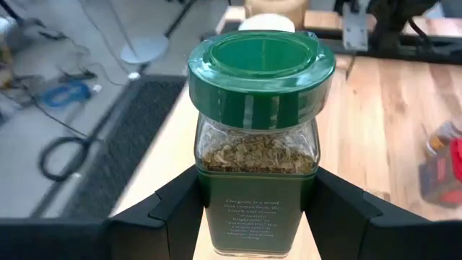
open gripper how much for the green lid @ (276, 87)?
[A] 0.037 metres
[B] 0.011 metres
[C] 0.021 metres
A
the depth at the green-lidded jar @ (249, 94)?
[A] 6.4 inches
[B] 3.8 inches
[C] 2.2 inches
C
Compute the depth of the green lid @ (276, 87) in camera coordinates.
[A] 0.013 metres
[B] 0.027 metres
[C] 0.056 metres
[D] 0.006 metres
C
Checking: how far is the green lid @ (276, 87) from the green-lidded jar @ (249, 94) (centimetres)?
0.7 centimetres
